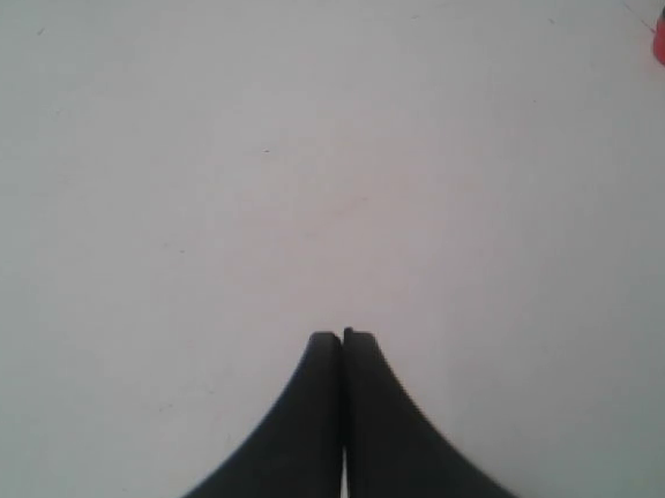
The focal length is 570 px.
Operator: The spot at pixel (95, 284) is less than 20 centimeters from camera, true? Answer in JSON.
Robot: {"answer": false}
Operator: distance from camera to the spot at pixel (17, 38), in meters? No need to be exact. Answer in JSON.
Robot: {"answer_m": 0.47}
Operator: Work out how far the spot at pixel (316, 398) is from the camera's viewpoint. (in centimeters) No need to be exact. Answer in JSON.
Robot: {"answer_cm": 9}
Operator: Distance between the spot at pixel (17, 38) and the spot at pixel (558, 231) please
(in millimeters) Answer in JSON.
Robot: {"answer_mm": 445}
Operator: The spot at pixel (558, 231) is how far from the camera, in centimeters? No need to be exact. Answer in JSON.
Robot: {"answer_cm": 29}
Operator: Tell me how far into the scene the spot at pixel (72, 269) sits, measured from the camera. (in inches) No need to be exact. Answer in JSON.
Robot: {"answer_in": 12}
